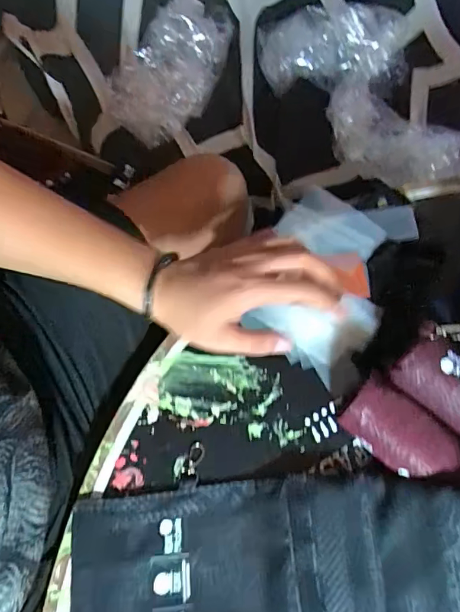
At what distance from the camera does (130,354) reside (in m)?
0.49

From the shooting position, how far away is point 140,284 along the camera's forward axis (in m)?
0.37

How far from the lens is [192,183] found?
567 mm

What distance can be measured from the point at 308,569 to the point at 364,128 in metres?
0.77

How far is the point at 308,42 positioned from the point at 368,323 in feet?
2.26

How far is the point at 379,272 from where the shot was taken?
47.2 cm

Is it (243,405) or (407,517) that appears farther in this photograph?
(243,405)

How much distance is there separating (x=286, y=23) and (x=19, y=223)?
2.612 feet

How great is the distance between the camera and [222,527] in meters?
0.39

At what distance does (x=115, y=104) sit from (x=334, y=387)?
729mm

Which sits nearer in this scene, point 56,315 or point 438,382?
point 438,382

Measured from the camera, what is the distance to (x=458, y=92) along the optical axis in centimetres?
94.6

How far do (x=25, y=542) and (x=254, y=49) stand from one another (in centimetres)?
97.2

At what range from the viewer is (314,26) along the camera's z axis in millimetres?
856

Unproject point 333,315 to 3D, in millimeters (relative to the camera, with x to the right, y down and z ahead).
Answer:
(109, 10, 461)

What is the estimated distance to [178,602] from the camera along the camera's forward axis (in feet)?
1.22

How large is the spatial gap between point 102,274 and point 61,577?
256mm

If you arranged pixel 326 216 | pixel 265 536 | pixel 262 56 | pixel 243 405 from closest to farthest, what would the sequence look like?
pixel 265 536
pixel 243 405
pixel 326 216
pixel 262 56

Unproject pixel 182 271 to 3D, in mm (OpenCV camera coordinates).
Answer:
(-40, -30, 375)

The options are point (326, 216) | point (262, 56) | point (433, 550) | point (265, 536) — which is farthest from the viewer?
point (262, 56)

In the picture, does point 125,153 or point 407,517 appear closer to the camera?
point 407,517

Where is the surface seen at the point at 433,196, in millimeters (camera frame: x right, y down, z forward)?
(251, -136, 534)

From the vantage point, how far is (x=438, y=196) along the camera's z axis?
1.747ft
